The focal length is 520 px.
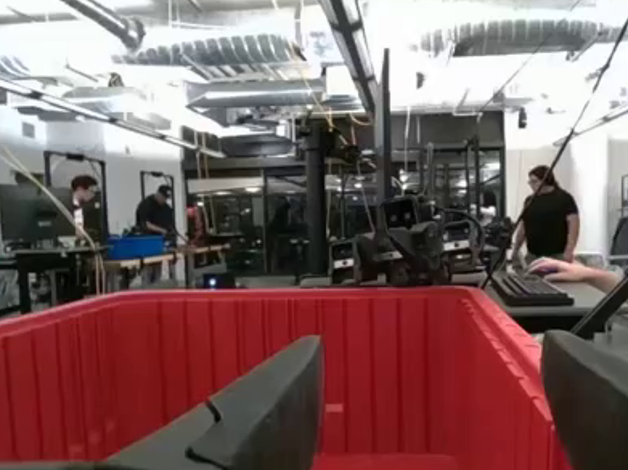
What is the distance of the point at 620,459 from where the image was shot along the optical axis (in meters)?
0.069

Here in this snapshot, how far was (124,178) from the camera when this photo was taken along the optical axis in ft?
20.040

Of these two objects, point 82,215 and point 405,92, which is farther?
point 405,92

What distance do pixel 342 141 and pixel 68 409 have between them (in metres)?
1.126

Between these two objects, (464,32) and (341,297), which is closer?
(341,297)

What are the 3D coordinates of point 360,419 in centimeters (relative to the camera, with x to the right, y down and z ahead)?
(5.7, 22.1, 61.1)

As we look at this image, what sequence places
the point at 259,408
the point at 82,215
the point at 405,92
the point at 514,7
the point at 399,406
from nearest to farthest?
the point at 259,408 < the point at 399,406 < the point at 514,7 < the point at 82,215 < the point at 405,92

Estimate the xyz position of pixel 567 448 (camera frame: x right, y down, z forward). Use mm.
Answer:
(46, 38, 87)

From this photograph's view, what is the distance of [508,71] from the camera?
5179 mm

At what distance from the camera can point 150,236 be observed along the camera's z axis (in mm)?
5406

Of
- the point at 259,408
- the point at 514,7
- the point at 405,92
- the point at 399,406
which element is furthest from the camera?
the point at 405,92

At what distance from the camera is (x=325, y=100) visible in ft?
18.898

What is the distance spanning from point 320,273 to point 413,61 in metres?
4.094

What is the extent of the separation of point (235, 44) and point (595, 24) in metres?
3.058

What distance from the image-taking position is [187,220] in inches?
249.51

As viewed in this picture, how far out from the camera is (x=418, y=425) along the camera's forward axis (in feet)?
1.957

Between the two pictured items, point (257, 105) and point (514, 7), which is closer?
point (514, 7)

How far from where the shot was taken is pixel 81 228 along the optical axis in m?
4.485

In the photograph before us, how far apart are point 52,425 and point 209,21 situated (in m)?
4.699

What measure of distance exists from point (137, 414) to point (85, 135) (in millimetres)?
5954

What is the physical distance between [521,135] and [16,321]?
5.732 metres

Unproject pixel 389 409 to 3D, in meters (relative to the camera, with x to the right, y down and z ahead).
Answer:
(0.091, 0.209, 0.605)

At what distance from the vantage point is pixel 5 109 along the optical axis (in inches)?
226.37
